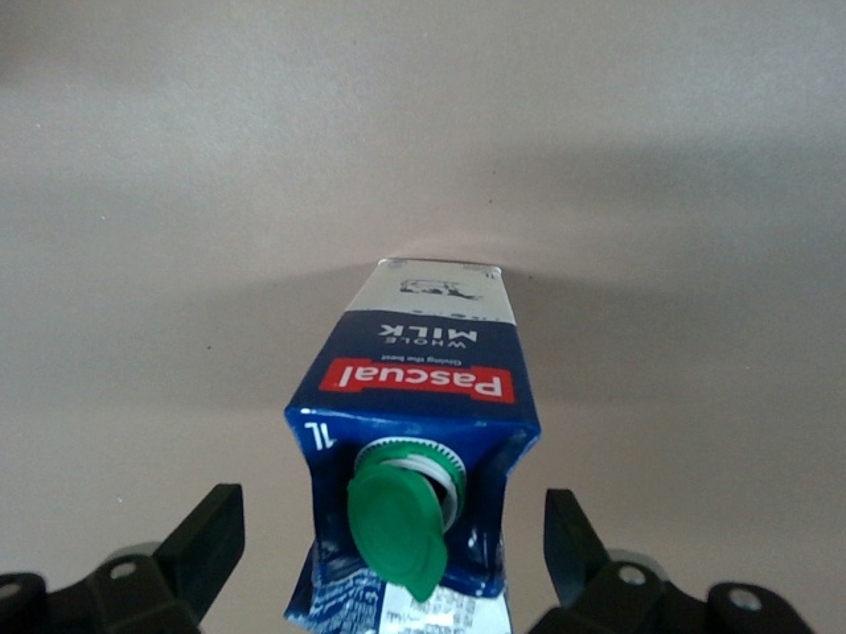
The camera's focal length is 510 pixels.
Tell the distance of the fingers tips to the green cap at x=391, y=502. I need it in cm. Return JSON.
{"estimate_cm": 4.3}
